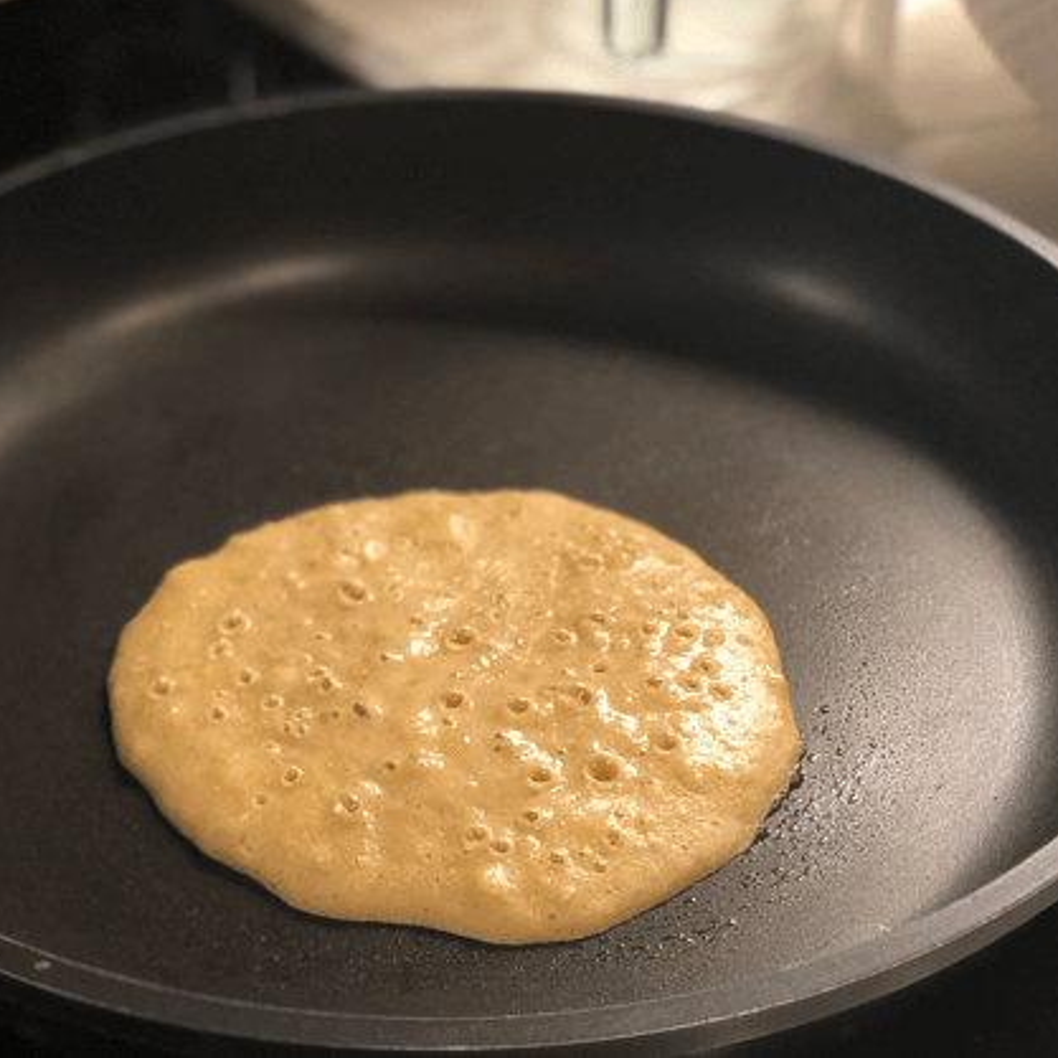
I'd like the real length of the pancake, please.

12.8 cm

